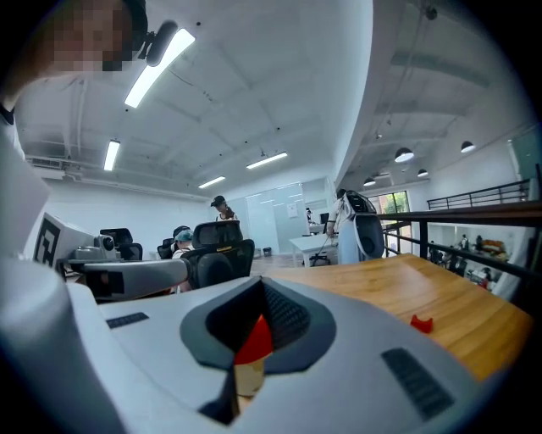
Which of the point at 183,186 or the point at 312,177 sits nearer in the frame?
the point at 312,177

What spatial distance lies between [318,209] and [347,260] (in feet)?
15.25

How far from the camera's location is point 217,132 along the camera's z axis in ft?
9.84

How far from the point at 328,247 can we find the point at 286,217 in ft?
9.94

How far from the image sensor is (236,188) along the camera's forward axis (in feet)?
16.97

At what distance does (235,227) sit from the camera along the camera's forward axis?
849mm

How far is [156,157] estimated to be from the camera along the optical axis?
320.0 cm

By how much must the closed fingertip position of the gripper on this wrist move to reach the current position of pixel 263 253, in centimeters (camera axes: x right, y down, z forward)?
(-0.1, 134.7, 451.9)

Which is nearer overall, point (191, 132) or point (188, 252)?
point (188, 252)

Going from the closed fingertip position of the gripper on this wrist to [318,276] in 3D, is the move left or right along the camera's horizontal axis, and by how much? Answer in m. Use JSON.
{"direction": "right", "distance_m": 0.316}

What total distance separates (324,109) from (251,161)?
3.05 m

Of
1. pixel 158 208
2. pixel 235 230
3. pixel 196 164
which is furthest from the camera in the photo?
pixel 196 164

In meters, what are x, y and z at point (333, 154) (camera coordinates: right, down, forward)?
(1.909, -1.691, 3.089)

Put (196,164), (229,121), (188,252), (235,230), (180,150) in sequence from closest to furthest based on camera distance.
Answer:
(188,252) → (235,230) → (229,121) → (180,150) → (196,164)

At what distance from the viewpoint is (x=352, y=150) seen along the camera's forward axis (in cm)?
182.9

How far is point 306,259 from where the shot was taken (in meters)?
1.38

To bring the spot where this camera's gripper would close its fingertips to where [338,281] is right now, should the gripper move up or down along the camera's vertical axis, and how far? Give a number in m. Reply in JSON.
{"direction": "down", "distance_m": 0.270}

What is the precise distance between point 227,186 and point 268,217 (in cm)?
230.0

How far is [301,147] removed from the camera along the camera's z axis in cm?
398.0

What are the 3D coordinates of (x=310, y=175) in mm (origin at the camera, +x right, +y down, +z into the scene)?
(1529, -1324, 3990)

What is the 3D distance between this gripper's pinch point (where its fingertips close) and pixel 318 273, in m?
0.74

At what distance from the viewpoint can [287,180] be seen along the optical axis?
14.161 feet

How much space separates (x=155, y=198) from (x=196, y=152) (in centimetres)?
219.4

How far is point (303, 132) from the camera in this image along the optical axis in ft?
10.96

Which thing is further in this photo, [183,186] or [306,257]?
[183,186]

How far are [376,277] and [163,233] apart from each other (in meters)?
5.21

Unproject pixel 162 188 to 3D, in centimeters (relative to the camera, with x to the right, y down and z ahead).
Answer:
(-362.0, -97.6, 381.7)
